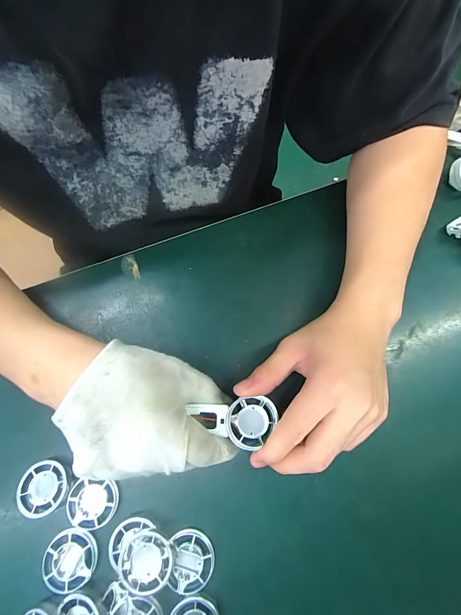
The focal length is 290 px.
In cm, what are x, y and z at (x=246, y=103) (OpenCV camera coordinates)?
(1.4, -18.2, 26.2)

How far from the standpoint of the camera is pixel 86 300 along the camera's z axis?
0.983 ft

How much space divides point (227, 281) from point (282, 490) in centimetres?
19.6

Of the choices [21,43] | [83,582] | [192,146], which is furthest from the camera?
[192,146]

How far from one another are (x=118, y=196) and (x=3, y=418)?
0.253 metres

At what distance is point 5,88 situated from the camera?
0.687 feet

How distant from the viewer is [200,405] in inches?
8.84

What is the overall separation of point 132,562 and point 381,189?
1.227ft

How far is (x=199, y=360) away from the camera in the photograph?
0.278 meters

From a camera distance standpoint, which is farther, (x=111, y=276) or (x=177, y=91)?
(x=111, y=276)

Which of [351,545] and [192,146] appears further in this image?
[192,146]

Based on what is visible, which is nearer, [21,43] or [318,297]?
[21,43]

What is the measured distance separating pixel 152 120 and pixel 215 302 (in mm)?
182

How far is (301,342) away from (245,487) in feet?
0.442

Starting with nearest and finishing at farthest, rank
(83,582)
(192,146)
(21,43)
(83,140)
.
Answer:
(21,43) → (83,582) → (83,140) → (192,146)

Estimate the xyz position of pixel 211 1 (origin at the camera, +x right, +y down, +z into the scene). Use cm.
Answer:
(-1.3, -20.2, 19.4)

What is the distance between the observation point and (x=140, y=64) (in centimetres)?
22.1

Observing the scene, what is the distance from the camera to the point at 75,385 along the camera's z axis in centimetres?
19.4

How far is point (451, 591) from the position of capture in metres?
0.221

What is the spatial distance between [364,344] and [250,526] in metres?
0.172

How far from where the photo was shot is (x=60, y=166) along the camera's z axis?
293 millimetres

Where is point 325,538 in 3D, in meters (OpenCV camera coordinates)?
(0.076, 0.184, 0.235)

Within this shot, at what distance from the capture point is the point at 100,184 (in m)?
0.327
